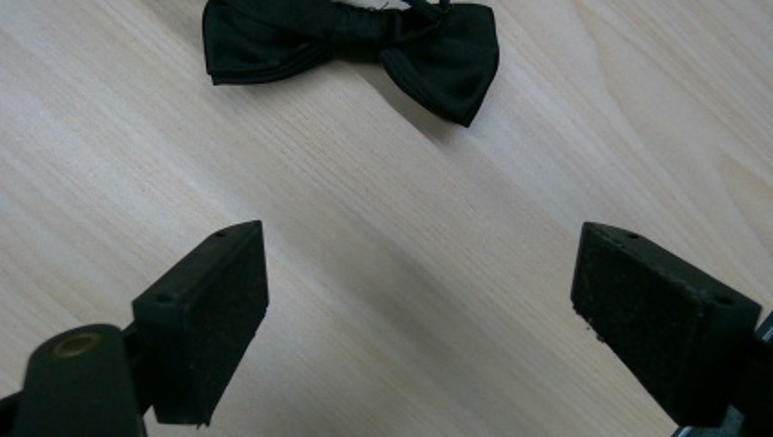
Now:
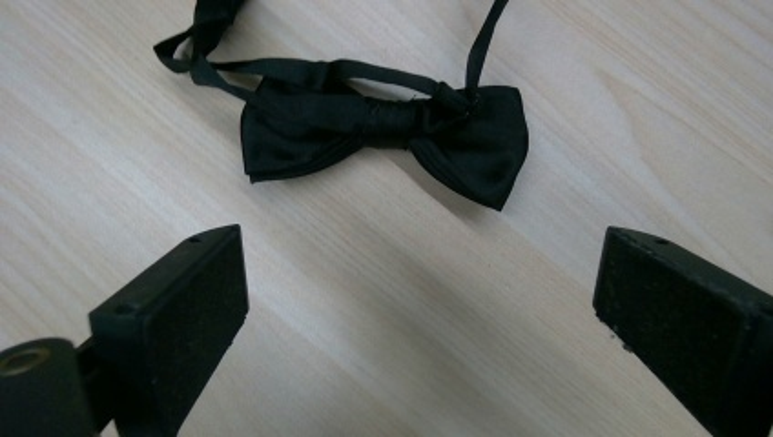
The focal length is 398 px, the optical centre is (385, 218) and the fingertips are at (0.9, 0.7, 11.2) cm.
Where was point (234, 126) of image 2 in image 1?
[195, 29]
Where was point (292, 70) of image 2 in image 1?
out of view
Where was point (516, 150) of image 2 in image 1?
[486, 65]
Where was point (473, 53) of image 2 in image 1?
out of view
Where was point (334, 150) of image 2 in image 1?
[302, 57]
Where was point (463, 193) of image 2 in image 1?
[432, 109]
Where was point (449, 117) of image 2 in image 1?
[421, 26]
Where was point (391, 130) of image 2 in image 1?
[361, 39]
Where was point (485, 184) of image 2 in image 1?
[454, 98]
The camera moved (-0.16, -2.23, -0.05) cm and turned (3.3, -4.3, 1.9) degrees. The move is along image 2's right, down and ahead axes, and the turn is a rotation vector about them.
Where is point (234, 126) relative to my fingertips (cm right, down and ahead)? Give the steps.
Same point in image 1: (195, 29)
Lens distortion: small
Without the rotation = (195, 29) rotated by (-3.3, 4.3, -1.9) degrees = (229, 67)
Parallax in y = 67 − 126 = -59 px
Pixels from centre = 67 − 218 = -151 px
Depth = (focal length × move down − pixels from centre × move ahead) / parallax = (398 × (-2.23) − (-151) × (-0.05)) / (-59) = (-887.54 − 7.55) / (-59) = -895.09 / (-59) = 15.2 cm
Right of the camera = (x − centre x) × depth / focal length = (234 − 385) × 15.2 / 398 = -5.8 cm
Down from the camera = (y − centre y) × depth / focal length = (126 − 218) × 15.2 / 398 = -3.5 cm
Offset = (right, down, depth) − fingertips = (-5.8, -3.5, 15.2) − (0.9, 0.7, 11.2) = (-6.7, -4.2, 4.0) cm
Would closing now pinch that exact spot? no
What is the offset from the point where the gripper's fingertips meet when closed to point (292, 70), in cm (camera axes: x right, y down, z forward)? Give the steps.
Same point in image 1: out of view, so can't triangulate
Estimated depth ≈ 13.9 cm
Right of the camera = (x − centre x) × depth / focal length = (292 − 385) × 13.9 / 398 = -3.2 cm
Down from the camera = (y − centre y) × depth / focal length = (70 − 218) × 13.9 / 398 = -5.2 cm
Offset = (right, down, depth) − fingertips = (-3.2, -5.2, 13.9) − (0.9, 0.7, 11.2) = (-4.1, -5.9, 2.7) cm
Would closing now pinch that exact spot? no
